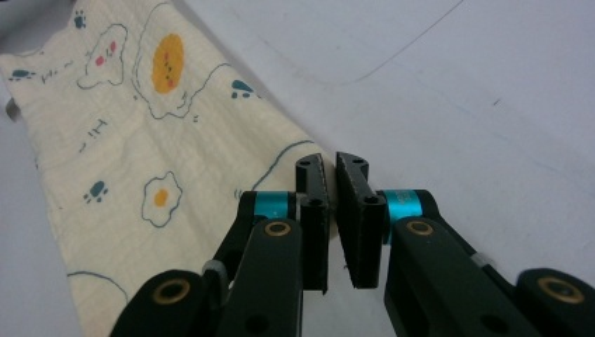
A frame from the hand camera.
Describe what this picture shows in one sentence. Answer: A black robot gripper with blue bands reaches over a white surface where a cream cloth printed with fried eggs and paw prints is lying.
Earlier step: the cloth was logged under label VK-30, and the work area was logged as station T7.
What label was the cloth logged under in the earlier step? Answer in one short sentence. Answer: The cloth was logged under label VK-30.
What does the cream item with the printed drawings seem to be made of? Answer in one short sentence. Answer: It seems to be made of a thin, slightly crinkled woven fabric.
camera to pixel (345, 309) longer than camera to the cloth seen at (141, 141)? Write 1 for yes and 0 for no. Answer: 0
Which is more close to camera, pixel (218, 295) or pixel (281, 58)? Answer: Pixel (218, 295).
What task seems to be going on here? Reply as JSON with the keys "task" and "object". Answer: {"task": "handling a cloth, possibly to grasp or fold it", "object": "cream patterned cloth"}
